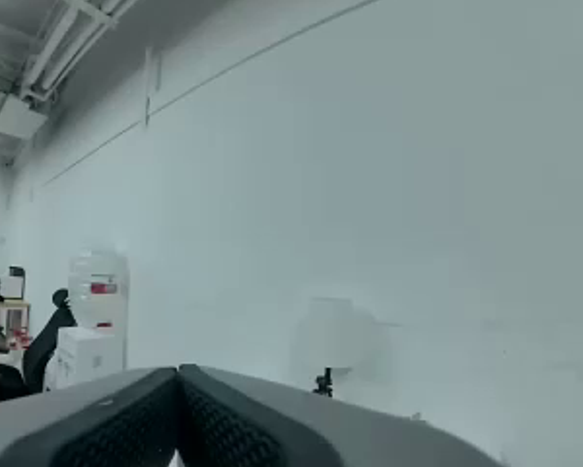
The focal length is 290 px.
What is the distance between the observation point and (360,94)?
3.372 ft

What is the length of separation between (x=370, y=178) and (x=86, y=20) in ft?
7.305

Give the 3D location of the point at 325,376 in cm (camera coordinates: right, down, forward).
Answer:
(11.5, 41.0, 85.1)

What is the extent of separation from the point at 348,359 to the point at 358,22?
119.0cm

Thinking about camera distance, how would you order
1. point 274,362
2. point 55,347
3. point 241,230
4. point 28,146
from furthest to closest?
1. point 28,146
2. point 55,347
3. point 241,230
4. point 274,362

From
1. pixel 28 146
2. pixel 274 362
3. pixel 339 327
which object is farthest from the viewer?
pixel 28 146

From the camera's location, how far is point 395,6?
1.001 meters

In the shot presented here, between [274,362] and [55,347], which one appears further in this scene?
[55,347]

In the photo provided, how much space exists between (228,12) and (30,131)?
3.514m

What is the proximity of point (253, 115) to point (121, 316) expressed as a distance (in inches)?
51.77

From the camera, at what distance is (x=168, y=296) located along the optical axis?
4.334ft

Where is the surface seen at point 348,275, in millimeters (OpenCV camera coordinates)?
(178, 128, 949)

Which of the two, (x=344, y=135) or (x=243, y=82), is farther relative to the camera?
(x=243, y=82)

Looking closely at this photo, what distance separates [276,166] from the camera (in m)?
1.148

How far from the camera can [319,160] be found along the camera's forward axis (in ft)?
3.494

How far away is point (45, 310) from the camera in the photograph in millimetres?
2173

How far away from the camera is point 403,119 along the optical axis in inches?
37.28

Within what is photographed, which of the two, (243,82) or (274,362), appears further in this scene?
(243,82)

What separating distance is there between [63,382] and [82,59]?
154.83 inches

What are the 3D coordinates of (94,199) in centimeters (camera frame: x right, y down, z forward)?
(-149.6, -26.2, 190.4)

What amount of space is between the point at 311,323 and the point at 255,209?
504 mm

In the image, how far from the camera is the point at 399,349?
840 mm

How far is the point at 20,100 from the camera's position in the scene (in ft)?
7.319
